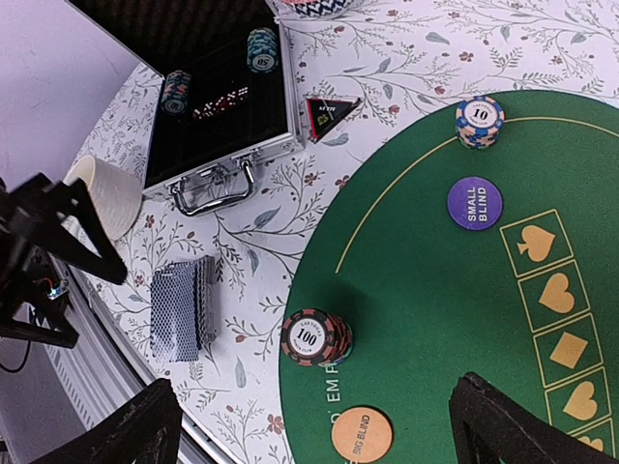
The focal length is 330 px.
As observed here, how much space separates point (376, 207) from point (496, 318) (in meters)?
0.14

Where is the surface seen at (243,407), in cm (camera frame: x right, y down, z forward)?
(-6.2, 16.3, 26.9)

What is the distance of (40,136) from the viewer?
0.51m

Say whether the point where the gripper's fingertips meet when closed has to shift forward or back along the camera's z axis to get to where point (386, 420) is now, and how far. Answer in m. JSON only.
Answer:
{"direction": "forward", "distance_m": 0.127}

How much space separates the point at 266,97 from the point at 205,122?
91mm

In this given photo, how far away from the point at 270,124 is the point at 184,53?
0.22 metres

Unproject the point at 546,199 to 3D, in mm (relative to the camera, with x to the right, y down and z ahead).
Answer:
(197, -25, 227)

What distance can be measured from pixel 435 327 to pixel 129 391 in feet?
1.14

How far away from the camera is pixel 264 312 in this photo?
29.2cm

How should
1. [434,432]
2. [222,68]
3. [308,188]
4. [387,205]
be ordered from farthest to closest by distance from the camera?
[222,68], [308,188], [387,205], [434,432]

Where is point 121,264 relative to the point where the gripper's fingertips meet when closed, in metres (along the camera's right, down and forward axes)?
(-0.130, -0.029, 0.105)

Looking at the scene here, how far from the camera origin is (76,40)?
48.2 centimetres

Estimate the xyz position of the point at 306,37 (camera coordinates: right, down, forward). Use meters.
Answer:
(-0.007, -0.261, 0.395)

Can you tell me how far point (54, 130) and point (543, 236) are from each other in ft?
2.71

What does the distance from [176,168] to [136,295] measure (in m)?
0.16

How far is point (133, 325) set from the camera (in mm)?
348

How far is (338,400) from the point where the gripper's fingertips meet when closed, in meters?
0.17

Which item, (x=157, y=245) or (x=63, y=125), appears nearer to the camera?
(x=157, y=245)

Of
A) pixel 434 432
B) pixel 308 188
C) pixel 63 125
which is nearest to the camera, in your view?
pixel 434 432

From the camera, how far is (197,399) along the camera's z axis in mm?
287

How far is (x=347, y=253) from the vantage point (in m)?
0.28

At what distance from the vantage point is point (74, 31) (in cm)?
46.8

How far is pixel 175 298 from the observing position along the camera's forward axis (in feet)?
0.99

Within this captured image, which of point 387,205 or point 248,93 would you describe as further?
point 248,93

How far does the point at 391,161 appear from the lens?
0.953 ft

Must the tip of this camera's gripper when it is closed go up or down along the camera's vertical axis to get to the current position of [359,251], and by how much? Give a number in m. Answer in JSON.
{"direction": "up", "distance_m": 0.034}

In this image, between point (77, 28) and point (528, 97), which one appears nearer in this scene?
point (528, 97)
